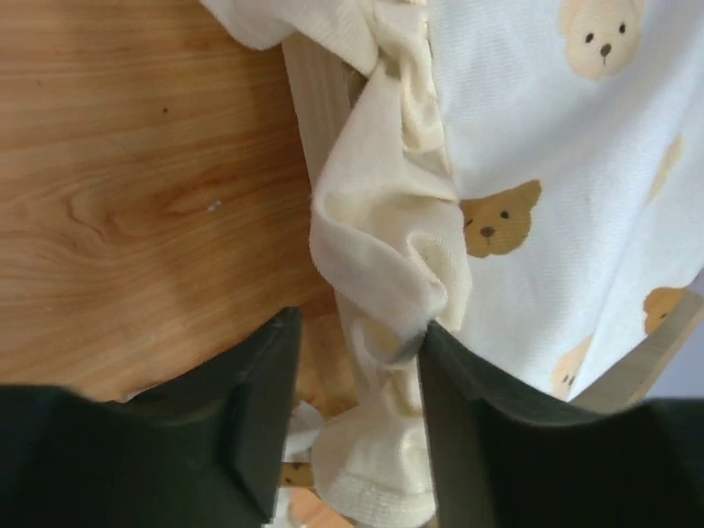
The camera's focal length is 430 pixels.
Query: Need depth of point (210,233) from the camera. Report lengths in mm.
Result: Looks like 247 millimeters.
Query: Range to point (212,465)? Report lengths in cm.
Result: 6.8 centimeters from the camera.
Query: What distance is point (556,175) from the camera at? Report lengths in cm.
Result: Depth: 17.9 centimeters.
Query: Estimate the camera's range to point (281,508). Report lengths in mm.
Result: I'd say 235 millimeters.
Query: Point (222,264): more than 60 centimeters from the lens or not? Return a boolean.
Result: False
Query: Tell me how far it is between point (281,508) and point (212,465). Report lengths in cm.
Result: ~19.6 centimeters
